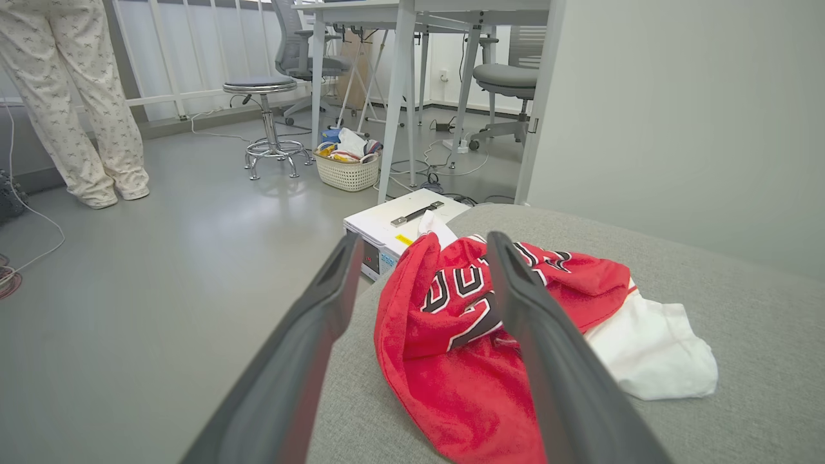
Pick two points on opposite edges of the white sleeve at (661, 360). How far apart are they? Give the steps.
Actual size ~ 8.8 cm
Edges: (622, 306), (688, 397)
Apparent size = sqrt((688 - 622)**2 + (397 - 306)**2) = 112 px
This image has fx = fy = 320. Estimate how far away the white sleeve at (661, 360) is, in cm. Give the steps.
Distance = focal length * actual size / apparent size = 320 * 8.8 / 112 = 25.1 cm
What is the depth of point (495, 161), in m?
1.875
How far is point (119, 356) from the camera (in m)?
0.681
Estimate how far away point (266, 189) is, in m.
1.478
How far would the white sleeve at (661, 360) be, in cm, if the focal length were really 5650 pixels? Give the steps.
Distance = focal length * actual size / apparent size = 5650 * 8.8 / 112 = 443.9 cm
